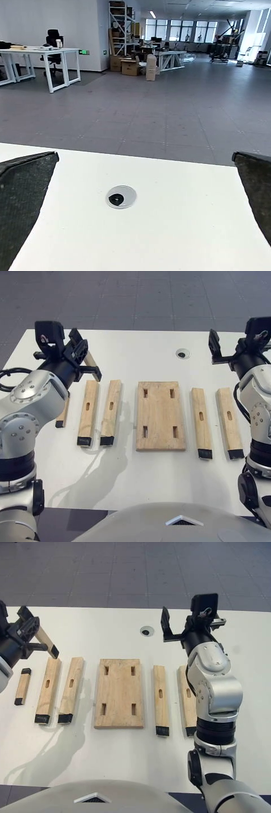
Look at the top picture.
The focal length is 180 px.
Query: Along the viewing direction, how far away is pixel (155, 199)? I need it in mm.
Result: 329
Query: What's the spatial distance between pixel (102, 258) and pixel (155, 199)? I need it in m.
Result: 0.130
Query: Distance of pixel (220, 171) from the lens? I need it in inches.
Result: 15.6
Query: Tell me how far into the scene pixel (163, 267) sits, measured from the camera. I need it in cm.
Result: 22.9
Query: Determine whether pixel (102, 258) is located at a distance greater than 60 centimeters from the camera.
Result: No.
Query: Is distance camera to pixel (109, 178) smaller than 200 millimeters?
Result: No.
